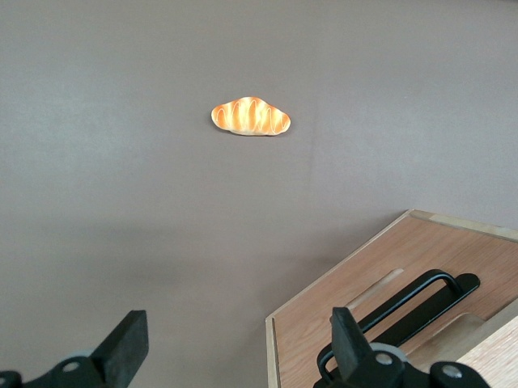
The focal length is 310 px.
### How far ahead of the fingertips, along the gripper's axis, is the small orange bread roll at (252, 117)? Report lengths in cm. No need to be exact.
Around 38 centimetres.

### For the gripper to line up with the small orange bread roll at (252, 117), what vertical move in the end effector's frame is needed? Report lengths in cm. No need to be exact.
Up: 12 centimetres.

